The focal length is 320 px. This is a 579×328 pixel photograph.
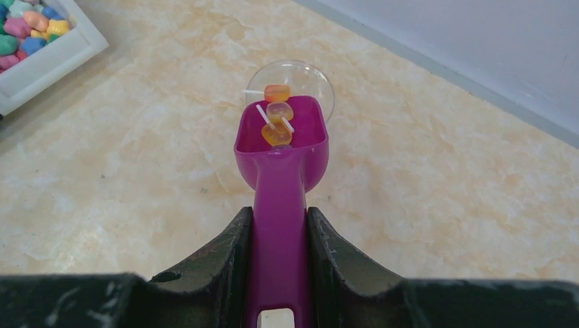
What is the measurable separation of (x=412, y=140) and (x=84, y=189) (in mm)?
342

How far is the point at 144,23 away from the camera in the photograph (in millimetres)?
383

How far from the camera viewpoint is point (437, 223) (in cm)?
32.4

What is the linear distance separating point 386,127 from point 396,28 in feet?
0.445

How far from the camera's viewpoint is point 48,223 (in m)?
0.297

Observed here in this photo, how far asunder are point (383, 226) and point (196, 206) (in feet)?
0.610

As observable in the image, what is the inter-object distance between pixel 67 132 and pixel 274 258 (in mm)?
321

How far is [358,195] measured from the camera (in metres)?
0.328

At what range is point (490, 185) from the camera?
1.125 ft

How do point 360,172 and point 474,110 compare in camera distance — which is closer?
point 360,172

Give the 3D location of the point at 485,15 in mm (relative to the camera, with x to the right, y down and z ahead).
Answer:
(204, -155, 332)

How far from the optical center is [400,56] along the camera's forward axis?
39.4 cm

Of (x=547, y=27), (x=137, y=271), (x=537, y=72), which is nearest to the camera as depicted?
(x=137, y=271)

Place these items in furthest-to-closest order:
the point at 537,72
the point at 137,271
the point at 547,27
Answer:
1. the point at 537,72
2. the point at 547,27
3. the point at 137,271

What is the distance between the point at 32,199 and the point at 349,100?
0.338 meters

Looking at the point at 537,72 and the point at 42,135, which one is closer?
the point at 42,135

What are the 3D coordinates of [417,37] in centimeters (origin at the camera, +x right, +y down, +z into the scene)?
(15.7, -15.6, 39.3)

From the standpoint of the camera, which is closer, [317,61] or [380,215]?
[380,215]

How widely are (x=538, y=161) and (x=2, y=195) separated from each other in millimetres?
560

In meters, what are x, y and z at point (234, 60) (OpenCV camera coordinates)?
(-0.064, -0.120, 0.374)

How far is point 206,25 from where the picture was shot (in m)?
0.388

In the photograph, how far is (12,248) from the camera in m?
0.287

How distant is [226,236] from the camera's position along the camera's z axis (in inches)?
4.10
